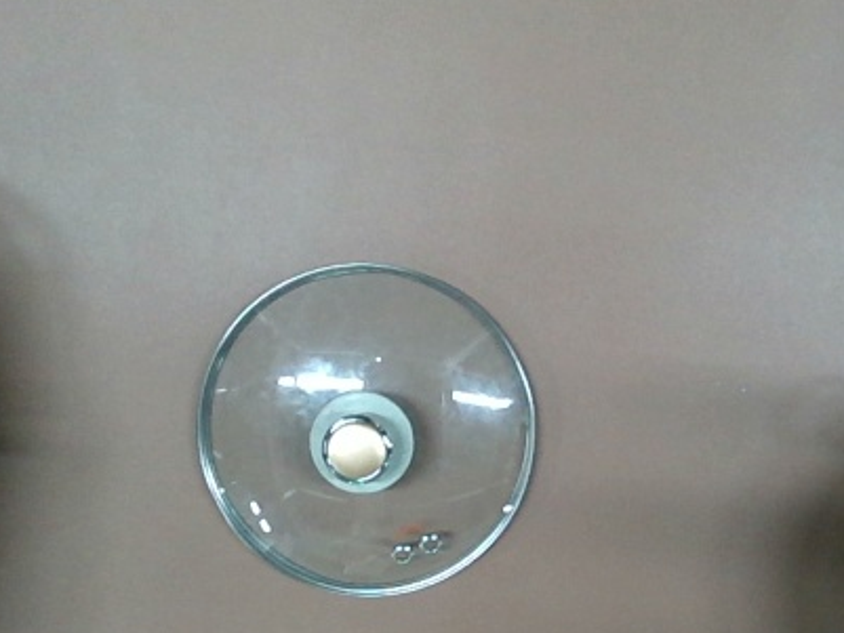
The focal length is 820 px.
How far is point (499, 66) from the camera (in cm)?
55.6
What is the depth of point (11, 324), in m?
0.580
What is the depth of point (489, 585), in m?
0.603
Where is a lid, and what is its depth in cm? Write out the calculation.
Pixel: (369, 409)
Edges: (198, 429), (533, 429)
Apparent span = 533 - 198 = 335 px
Physical span ≈ 24.0 cm
Depth = focal length * physical span / apparent span = 820 * 24.0 / 335 = 58.7 cm
